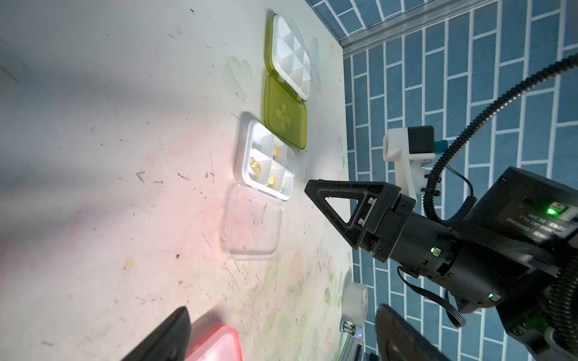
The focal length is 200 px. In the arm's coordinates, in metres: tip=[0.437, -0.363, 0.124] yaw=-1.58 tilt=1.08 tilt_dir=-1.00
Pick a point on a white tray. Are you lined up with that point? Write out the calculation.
White tray: at (290, 57)
Where the gripper would land if lowered vertically: (164, 269)
Offset right in the image ≈ 0.140 m
Offset up in the image ≈ 0.221 m
Image right, in the arm's axes = (cos(yaw), sin(yaw)) = (cos(-1.58), sin(-1.58)) = (-0.009, -1.000)
Image up, in the arm's axes = (-sin(yaw), cos(yaw)) = (1.000, -0.009)
Move = offset right × image right + offset up × image up = 0.140 × (-0.009, -1.000) + 0.221 × (1.000, -0.009) = (0.220, -0.142) m
Target = tip + move = (0.437, -0.363) + (0.220, -0.142) = (0.657, -0.505) m
Distance to move = √(0.220² + (-0.142)²) = 0.262 m
Lined up (within 0.02 m)? 0.262 ≥ 0.02, so no
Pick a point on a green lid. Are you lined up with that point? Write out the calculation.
Green lid: at (284, 109)
Where the gripper would land if lowered vertically: (164, 269)
Offset right in the image ≈ 0.146 m
Offset up in the image ≈ 0.161 m
Image right, in the arm's axes = (cos(yaw), sin(yaw)) = (cos(-1.58), sin(-1.58)) = (-0.009, -1.000)
Image up, in the arm's axes = (-sin(yaw), cos(yaw)) = (1.000, -0.009)
Move = offset right × image right + offset up × image up = 0.146 × (-0.009, -1.000) + 0.161 × (1.000, -0.009) = (0.160, -0.147) m
Target = tip + move = (0.437, -0.363) + (0.160, -0.147) = (0.597, -0.510) m
Distance to move = √(0.160² + (-0.147)²) = 0.217 m
Lined up (within 0.02 m)? 0.217 ≥ 0.02, so no
